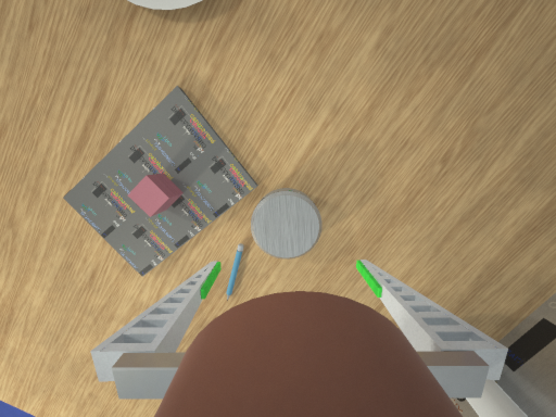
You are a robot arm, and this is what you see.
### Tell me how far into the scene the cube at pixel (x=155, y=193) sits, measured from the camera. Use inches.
Its depth is about 9.0 inches.

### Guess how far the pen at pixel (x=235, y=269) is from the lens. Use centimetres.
The pen at pixel (x=235, y=269) sits about 28.6 centimetres away.

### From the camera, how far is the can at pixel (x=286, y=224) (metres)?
The camera is 0.239 metres from the can at pixel (x=286, y=224).

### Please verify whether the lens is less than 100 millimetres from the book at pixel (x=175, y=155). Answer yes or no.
no

